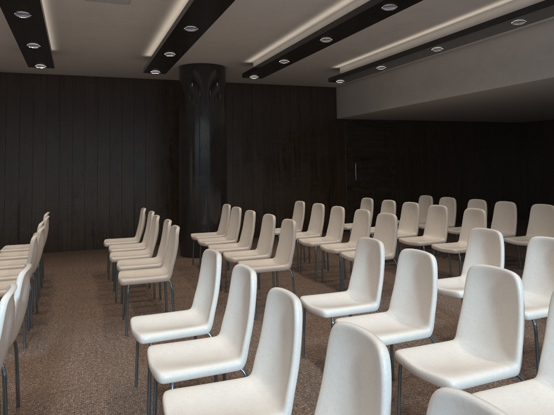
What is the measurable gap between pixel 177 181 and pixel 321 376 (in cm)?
672

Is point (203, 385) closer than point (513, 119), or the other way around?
point (203, 385)

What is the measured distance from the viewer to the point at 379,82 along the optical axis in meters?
9.35

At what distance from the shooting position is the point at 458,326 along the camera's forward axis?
117 inches

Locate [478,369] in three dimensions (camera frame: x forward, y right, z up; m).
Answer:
(2.57, 0.96, -0.76)

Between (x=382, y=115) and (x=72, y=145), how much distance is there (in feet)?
20.0

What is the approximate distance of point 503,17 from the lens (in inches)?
201

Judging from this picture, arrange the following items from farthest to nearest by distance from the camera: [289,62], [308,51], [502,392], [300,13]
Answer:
[289,62] → [308,51] → [300,13] → [502,392]

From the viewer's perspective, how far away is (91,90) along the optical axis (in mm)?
9124

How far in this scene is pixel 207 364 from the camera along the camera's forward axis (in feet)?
8.79

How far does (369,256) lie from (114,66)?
610 centimetres

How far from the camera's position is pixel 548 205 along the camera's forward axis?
21.8ft

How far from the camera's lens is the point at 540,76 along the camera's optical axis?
610 centimetres

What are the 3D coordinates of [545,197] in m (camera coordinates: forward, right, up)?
(12.63, 6.60, 0.27)

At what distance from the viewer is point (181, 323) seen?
3.43 metres

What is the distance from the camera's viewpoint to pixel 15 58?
7.49m

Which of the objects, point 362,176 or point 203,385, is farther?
point 362,176

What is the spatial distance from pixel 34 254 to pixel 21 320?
1.60m

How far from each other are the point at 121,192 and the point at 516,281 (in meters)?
8.00

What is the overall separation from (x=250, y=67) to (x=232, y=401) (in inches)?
274

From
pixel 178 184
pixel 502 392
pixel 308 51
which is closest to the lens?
pixel 502 392

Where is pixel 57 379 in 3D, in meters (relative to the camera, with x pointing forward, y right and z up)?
(3.73, -1.52, -1.18)

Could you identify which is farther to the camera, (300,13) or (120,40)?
(120,40)
